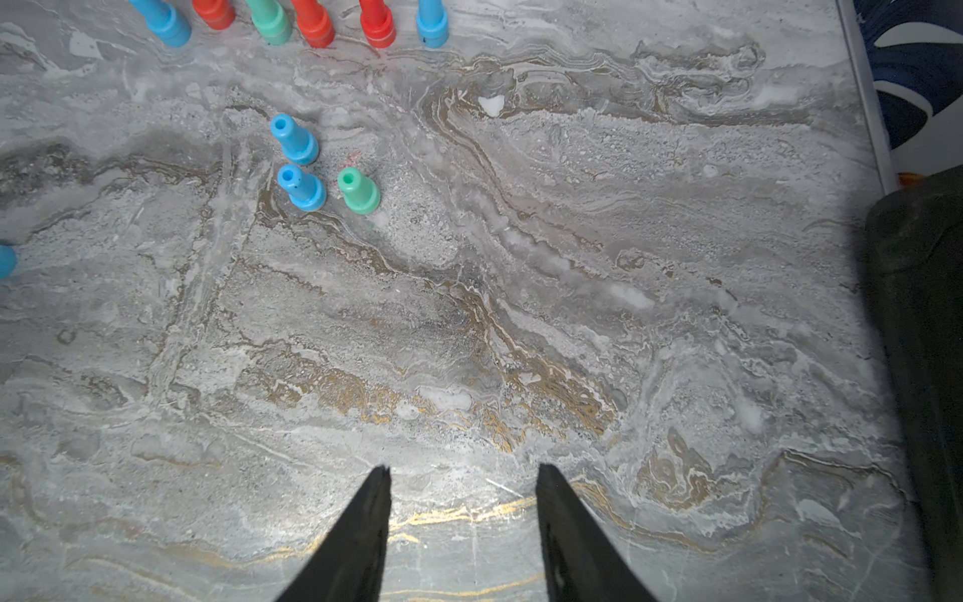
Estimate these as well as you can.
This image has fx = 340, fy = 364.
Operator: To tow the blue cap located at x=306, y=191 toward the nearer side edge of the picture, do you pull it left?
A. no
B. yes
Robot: B.
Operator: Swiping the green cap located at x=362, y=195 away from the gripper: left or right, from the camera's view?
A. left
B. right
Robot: A.
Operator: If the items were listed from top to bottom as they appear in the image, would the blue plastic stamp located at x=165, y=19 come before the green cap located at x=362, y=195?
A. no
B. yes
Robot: B.
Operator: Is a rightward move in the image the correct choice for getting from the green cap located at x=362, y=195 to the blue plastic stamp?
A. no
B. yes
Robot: A.
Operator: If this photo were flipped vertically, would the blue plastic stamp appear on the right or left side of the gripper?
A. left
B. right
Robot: A.
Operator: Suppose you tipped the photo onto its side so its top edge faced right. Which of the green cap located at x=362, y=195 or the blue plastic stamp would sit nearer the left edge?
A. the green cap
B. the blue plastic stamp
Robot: A.
